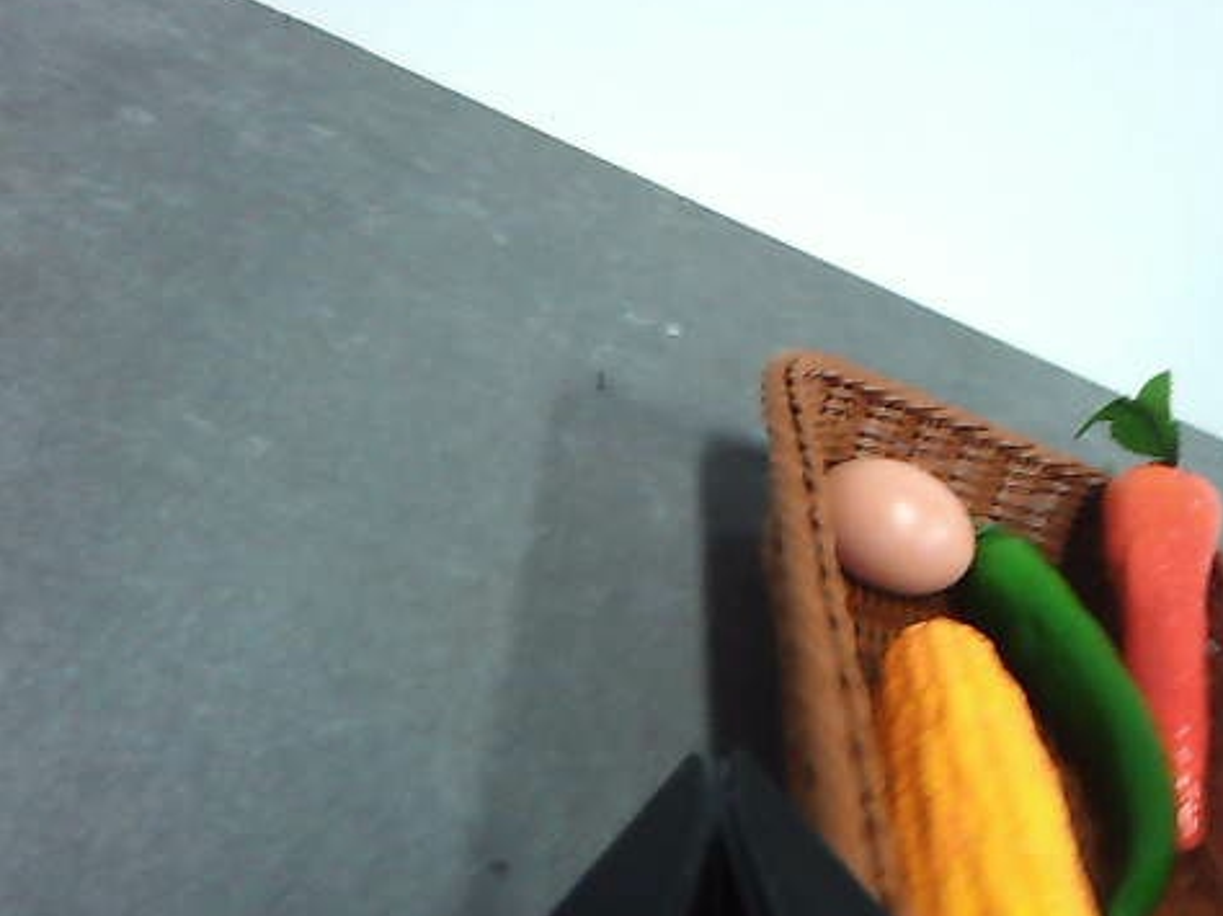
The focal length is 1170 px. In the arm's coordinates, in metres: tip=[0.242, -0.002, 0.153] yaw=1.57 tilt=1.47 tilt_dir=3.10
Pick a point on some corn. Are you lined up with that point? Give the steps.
Corn: at (994, 839)
Going straight down, the gripper lands: below the picture
Gap right in the picture ≈ 0.098 m
Gap up in the picture ≈ 0.105 m
Picture right, in the arm's axes = (cos(yaw), sin(yaw)) = (cos(1.57), sin(1.57)) = (0.001, 1.000)
Picture up, in the arm's axes = (-sin(yaw), cos(yaw)) = (-1.000, 0.001)
Move = gap right × picture right + gap up × picture up = 0.098 × (0.001, 1.000) + 0.105 × (-1.000, 0.001) = (-0.105, 0.098) m
New position = tip + move = (0.242, -0.002) + (-0.105, 0.098) = (0.137, 0.096) m
Length of the move = √((-0.105)² + 0.098²) = 0.144 m
Lined up (within 0.02 m)? 0.144 ≥ 0.02, so no
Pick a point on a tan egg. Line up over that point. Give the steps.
Tan egg: at (899, 525)
Going straight down, the gripper lands: below the picture
Gap right in the picture ≈ 0.098 m
Gap up in the picture ≈ 0.257 m
Picture right, in the arm's axes = (cos(yaw), sin(yaw)) = (cos(1.57), sin(1.57)) = (0.001, 1.000)
Picture up, in the arm's axes = (-sin(yaw), cos(yaw)) = (-1.000, 0.001)
Move = gap right × picture right + gap up × picture up = 0.098 × (0.001, 1.000) + 0.257 × (-1.000, 0.001) = (-0.257, 0.098) m
New position = tip + move = (0.242, -0.002) + (-0.257, 0.098) = (-0.015, 0.096) m
Length of the move = √((-0.257)² + 0.098²) = 0.275 m
Lined up before moving (within 0.02 m)? 0.275 ≥ 0.02, so no
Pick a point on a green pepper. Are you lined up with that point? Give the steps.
Green pepper: at (1084, 697)
Going straight down, the gripper lands: below the picture
Gap right in the picture ≈ 0.166 m
Gap up in the picture ≈ 0.214 m
Picture right, in the arm's axes = (cos(yaw), sin(yaw)) = (cos(1.57), sin(1.57)) = (0.001, 1.000)
Picture up, in the arm's axes = (-sin(yaw), cos(yaw)) = (-1.000, 0.001)
Move = gap right × picture right + gap up × picture up = 0.166 × (0.001, 1.000) + 0.214 × (-1.000, 0.001) = (-0.214, 0.166) m
New position = tip + move = (0.242, -0.002) + (-0.214, 0.166) = (0.028, 0.164) m
Length of the move = √((-0.214)² + 0.166²) = 0.271 m
Lined up (within 0.02 m)? 0.271 ≥ 0.02, so no
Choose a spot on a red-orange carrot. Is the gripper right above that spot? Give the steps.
Red-orange carrot: at (1162, 617)
Going straight down, the gripper lands: below the picture
Gap right in the picture ≈ 0.193 m
Gap up in the picture ≈ 0.246 m
Picture right, in the arm's axes = (cos(yaw), sin(yaw)) = (cos(1.57), sin(1.57)) = (0.001, 1.000)
Picture up, in the arm's axes = (-sin(yaw), cos(yaw)) = (-1.000, 0.001)
Move = gap right × picture right + gap up × picture up = 0.193 × (0.001, 1.000) + 0.246 × (-1.000, 0.001) = (-0.246, 0.193) m
New position = tip + move = (0.242, -0.002) + (-0.246, 0.193) = (-0.004, 0.191) m
Length of the move = √((-0.246)² + 0.193²) = 0.313 m
Lined up (within 0.02 m)? 0.313 ≥ 0.02, so no
